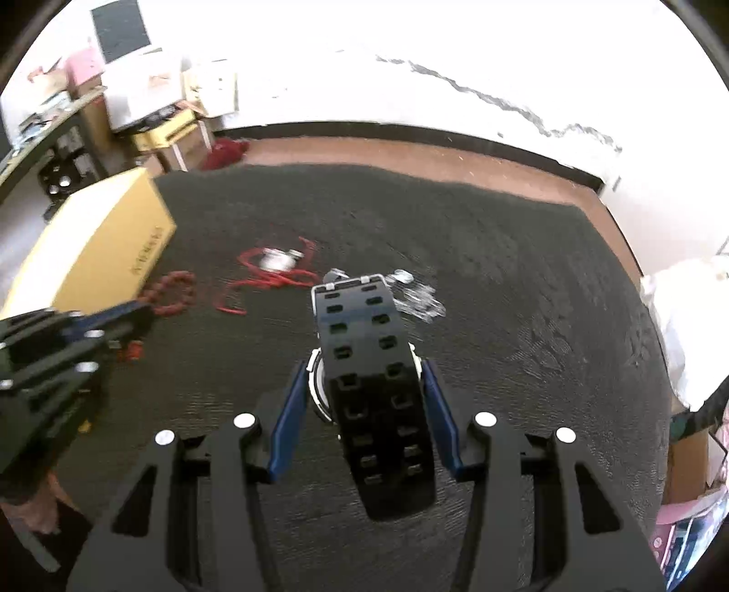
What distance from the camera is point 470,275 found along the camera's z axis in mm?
274

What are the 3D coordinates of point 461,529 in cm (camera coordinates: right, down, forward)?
(7.0, 17.1, 14.3)

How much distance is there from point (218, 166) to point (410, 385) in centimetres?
160.3

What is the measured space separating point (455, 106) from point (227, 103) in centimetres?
123.6

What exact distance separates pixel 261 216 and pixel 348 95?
128.5cm

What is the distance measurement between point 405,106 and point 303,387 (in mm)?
1515

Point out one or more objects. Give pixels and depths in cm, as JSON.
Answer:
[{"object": "watch", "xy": [357, 318], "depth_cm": 10.6}]

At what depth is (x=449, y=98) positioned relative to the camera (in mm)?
1104

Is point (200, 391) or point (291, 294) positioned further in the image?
point (291, 294)

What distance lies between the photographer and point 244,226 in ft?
1.04

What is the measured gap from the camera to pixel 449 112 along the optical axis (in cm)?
116.6

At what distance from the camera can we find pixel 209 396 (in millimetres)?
202

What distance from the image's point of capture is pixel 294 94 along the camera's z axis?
1.19 m

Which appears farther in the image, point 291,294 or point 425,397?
point 291,294

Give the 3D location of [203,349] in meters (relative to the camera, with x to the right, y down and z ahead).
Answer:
(-0.152, 0.048, 0.226)

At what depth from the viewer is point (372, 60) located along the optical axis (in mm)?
998

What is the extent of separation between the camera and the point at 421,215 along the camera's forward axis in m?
0.33

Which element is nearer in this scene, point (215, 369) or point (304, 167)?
point (215, 369)
